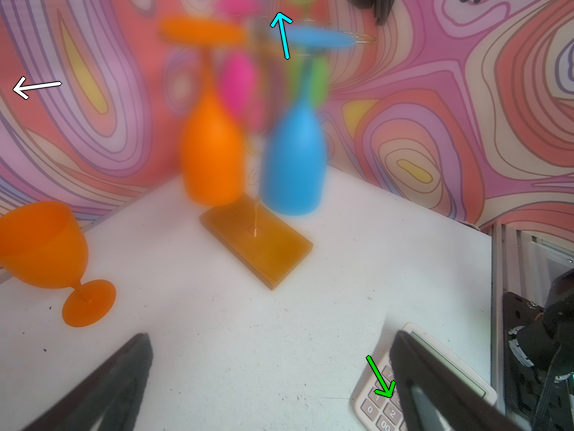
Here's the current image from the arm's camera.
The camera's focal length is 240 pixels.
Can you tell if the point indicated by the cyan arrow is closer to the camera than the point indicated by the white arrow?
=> nope
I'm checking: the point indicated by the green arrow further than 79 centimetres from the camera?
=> nope
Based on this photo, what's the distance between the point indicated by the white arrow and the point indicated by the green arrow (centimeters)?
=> My estimate is 67.3 centimetres.
